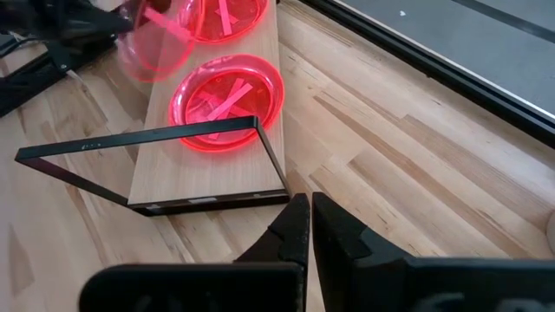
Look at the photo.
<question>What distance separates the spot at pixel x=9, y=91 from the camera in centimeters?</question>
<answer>Approximately 51.8 centimetres.</answer>
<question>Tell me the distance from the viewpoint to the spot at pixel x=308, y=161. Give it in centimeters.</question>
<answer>Approximately 37.9 centimetres.</answer>
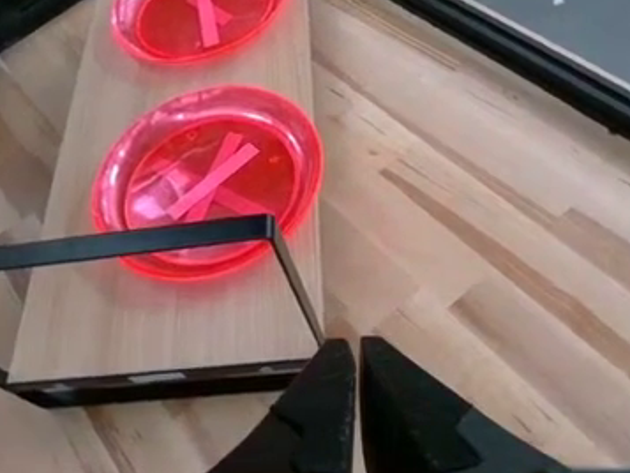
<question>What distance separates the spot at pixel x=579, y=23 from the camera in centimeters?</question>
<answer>Approximately 171.8 centimetres.</answer>
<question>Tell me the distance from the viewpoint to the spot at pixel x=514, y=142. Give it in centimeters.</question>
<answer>Approximately 43.0 centimetres.</answer>
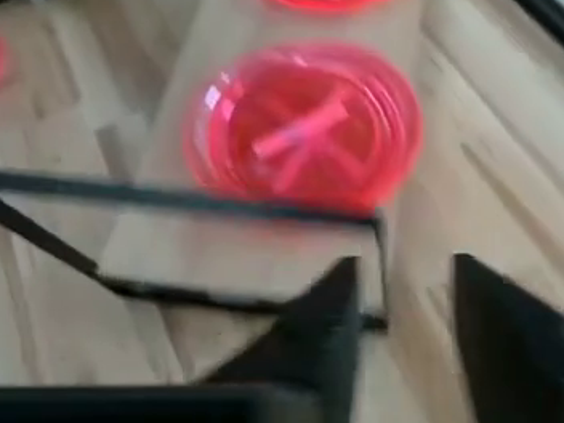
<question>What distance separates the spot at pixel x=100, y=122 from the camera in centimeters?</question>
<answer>Approximately 49.7 centimetres.</answer>
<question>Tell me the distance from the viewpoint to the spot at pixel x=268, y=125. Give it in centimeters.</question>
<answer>Approximately 40.0 centimetres.</answer>
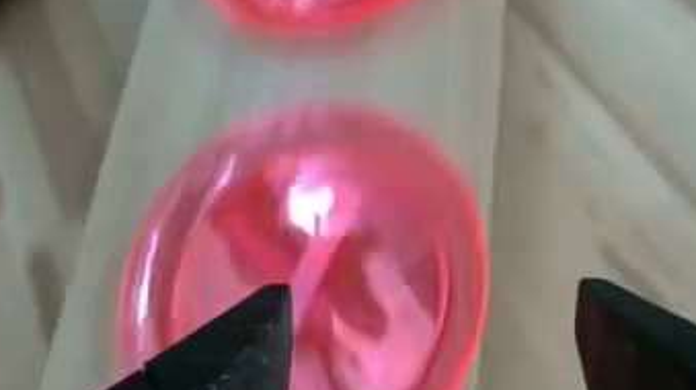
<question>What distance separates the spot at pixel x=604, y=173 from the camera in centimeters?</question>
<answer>Approximately 30.2 centimetres.</answer>
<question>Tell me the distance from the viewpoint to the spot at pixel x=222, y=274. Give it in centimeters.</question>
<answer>Approximately 29.3 centimetres.</answer>
